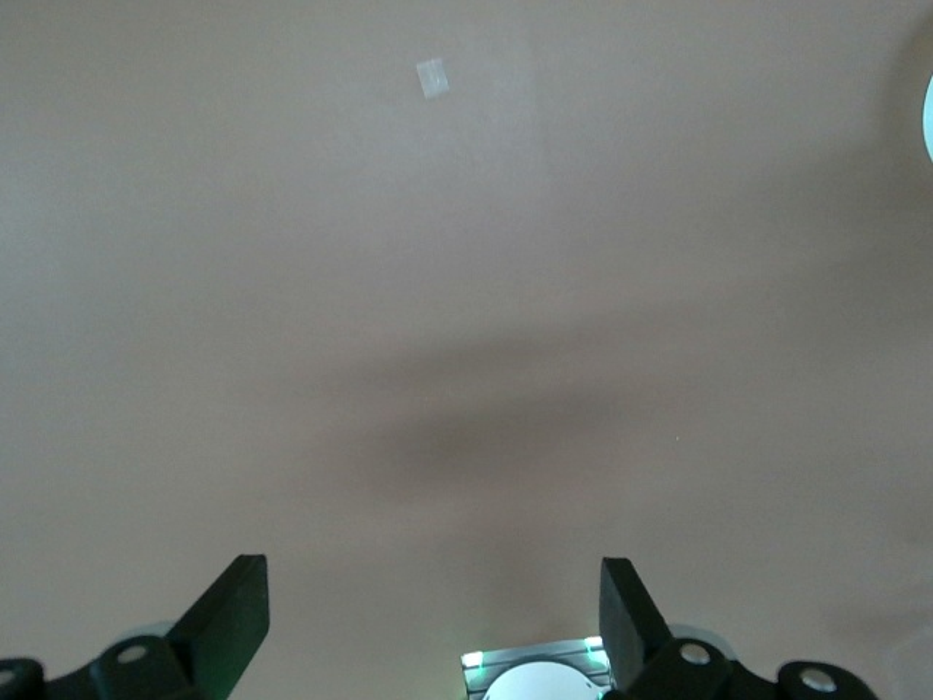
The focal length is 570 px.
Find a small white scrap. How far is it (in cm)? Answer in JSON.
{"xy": [432, 73], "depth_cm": 51.9}
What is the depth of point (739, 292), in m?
0.57
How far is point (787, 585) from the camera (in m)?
0.65
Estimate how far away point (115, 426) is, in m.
0.61
